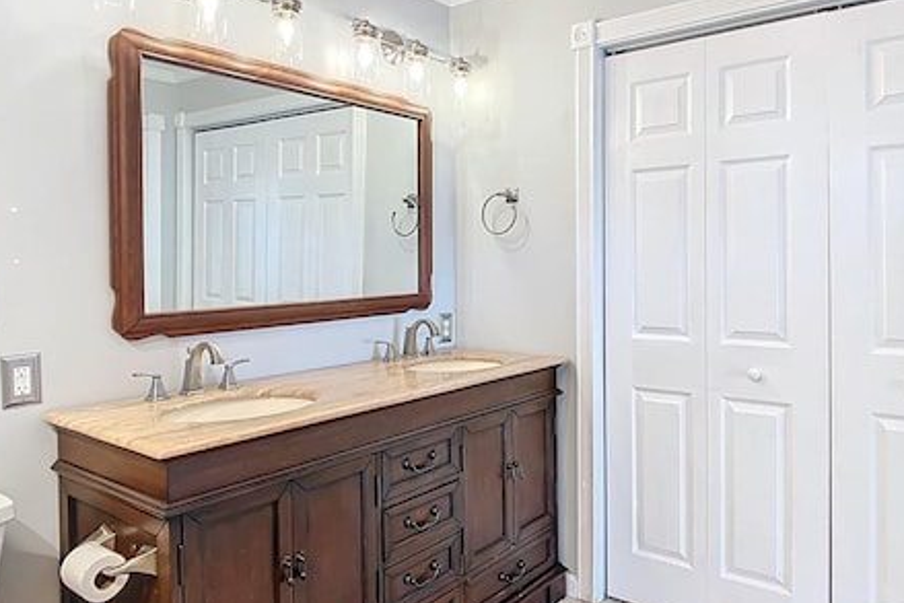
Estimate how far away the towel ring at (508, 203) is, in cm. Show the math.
Edges: (499, 190), (499, 237)
Physical size: about 19.3 cm
Size in pixels = 237 - 190 = 47 px
Focal length: about 700 px
Depth = focal length * physical size / size in pixels = 700 * 19.3 / 47 = 287.4 cm
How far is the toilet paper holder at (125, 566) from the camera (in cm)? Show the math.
Edges: (95, 572), (157, 572)
Physical size: about 13.2 cm
Size in pixels = 157 - 95 = 62 px
Depth = focal length * physical size / size in pixels = 700 * 13.2 / 62 = 149.0 cm
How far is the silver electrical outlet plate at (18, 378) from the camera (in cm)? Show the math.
Edges: (21, 354), (21, 406)
Physical size: about 12.8 cm
Size in pixels = 406 - 354 = 52 px
Depth = focal length * physical size / size in pixels = 700 * 12.8 / 52 = 172.3 cm
